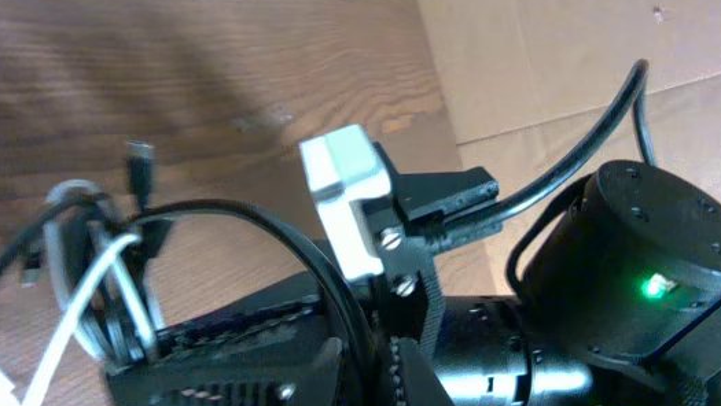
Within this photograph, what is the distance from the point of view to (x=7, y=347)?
0.250 m

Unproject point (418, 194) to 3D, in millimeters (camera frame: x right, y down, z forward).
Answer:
(17, -3, 135)

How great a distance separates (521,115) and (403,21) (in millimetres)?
269

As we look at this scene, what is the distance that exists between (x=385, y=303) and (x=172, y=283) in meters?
0.245

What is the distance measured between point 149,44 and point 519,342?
13.63 inches

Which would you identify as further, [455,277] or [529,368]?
[455,277]

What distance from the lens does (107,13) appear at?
0.333 meters

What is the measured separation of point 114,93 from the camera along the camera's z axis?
0.327 meters

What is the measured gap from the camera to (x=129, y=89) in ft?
1.106

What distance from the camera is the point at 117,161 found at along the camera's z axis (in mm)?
320

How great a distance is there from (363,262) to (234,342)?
62mm

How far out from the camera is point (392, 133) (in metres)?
0.661

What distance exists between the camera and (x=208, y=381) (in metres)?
0.151

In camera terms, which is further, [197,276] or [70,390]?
[197,276]

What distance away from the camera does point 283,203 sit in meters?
0.449

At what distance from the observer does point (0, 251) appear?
0.836 ft

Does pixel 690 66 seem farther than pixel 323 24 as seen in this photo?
Yes

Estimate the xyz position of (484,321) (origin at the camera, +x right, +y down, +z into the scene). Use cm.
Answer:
(4.9, 4.7, 17.4)

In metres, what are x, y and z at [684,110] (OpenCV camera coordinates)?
(0.499, -0.143, 0.670)

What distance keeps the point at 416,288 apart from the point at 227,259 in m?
0.274

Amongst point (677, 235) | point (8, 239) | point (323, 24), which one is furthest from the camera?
point (323, 24)

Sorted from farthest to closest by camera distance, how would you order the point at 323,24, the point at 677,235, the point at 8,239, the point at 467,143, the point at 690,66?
the point at 467,143, the point at 690,66, the point at 323,24, the point at 8,239, the point at 677,235

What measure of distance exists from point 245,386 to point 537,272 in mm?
118
